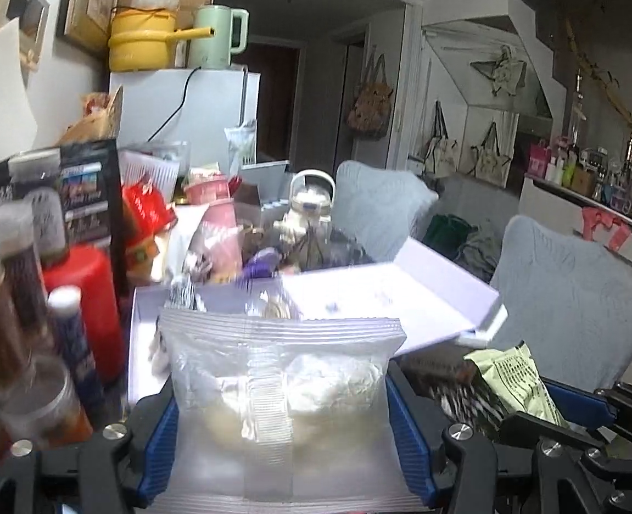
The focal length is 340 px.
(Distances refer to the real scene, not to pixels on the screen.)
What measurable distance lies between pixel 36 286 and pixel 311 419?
10.35 inches

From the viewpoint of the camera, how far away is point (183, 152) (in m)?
0.639

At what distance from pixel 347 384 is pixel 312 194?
599mm

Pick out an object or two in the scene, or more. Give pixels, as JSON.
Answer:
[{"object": "clear pouch", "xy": [283, 400]}]

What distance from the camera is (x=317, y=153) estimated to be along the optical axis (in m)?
3.599

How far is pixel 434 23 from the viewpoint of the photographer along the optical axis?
5.436ft

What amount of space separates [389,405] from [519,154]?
2999mm

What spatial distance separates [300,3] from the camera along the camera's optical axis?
6.979ft

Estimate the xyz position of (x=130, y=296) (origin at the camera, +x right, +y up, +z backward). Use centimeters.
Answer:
(-28.0, -5.8, -45.4)

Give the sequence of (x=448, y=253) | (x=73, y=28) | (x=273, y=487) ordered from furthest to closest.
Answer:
(x=448, y=253), (x=73, y=28), (x=273, y=487)

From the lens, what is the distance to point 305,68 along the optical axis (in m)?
3.571

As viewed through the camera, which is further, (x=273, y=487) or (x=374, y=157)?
(x=374, y=157)

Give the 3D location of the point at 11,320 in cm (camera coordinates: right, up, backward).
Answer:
(-21.9, -4.3, -16.7)

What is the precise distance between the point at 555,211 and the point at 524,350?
5.739ft

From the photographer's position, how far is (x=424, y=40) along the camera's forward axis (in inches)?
72.03

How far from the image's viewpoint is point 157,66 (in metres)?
0.877

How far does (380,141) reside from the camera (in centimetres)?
231.0

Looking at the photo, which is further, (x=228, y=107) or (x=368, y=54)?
(x=368, y=54)
